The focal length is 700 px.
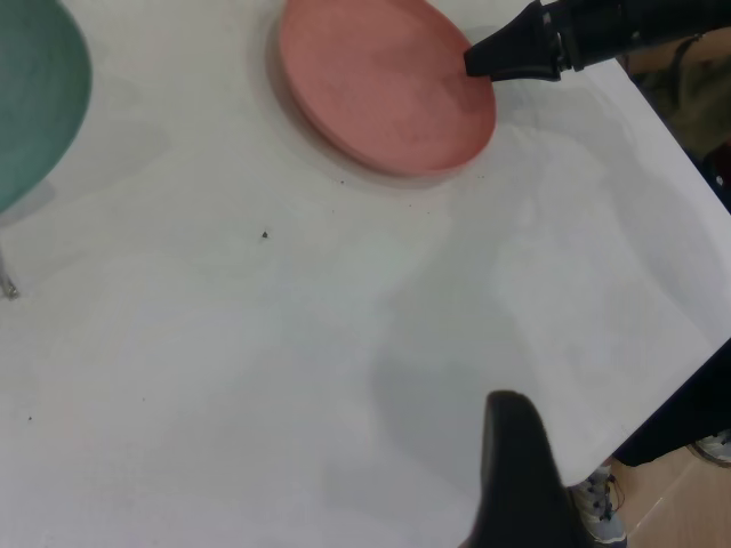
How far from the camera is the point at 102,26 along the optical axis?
0.48m

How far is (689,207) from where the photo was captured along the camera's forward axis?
0.71m

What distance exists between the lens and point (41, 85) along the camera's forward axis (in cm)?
37.1

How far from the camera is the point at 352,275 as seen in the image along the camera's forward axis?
19.00 inches

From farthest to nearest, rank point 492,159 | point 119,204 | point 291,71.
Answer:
point 492,159 → point 291,71 → point 119,204

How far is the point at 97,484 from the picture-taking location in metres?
0.36

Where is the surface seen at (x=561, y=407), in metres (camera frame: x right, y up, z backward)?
(0.138, -0.092, -0.515)

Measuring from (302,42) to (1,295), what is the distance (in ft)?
0.96

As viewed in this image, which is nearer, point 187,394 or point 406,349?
point 187,394

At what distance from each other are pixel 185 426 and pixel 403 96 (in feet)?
1.08

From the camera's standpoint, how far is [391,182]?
1.761 feet

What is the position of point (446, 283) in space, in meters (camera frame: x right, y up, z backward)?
(0.054, -0.001, -0.517)

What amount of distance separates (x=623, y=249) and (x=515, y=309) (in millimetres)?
154

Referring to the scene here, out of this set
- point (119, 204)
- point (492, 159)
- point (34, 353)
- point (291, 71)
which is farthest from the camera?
point (492, 159)

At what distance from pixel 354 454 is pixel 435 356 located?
9.6cm

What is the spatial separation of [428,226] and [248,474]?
23.5 centimetres

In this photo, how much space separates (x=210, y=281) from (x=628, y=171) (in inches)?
17.53

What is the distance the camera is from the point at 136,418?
38.1 cm

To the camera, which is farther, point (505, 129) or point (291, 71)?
point (505, 129)

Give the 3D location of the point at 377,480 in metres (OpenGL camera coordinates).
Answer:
(0.003, -0.120, -0.425)

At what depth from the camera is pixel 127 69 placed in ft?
1.56

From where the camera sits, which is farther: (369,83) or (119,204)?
(369,83)

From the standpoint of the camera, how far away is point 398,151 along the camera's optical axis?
0.55 meters
